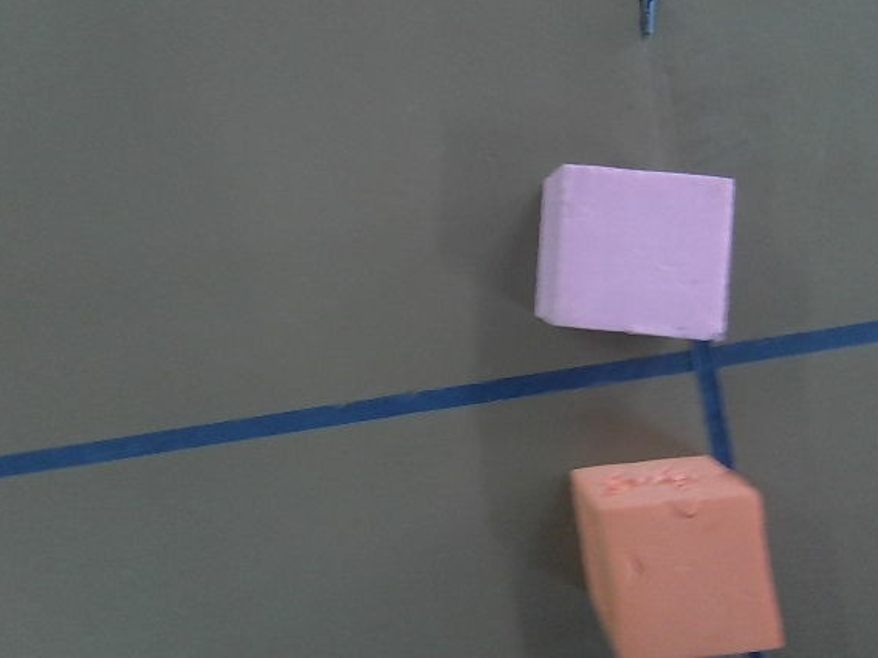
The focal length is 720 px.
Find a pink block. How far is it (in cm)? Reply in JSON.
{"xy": [634, 240], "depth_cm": 26.1}
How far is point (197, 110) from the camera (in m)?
0.319
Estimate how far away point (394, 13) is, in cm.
31.7
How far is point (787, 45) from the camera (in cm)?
31.7
